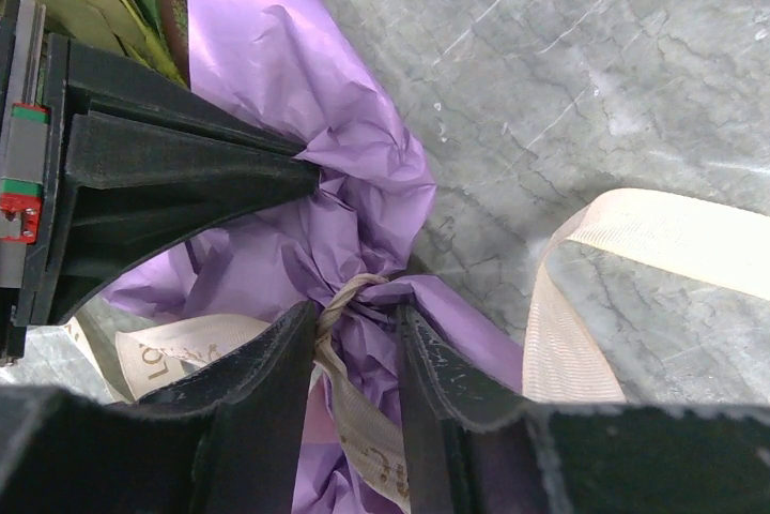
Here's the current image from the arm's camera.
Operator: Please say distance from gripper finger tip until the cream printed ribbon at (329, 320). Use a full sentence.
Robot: The Euclidean distance from the gripper fingertips to the cream printed ribbon at (329, 320) is 9 mm.
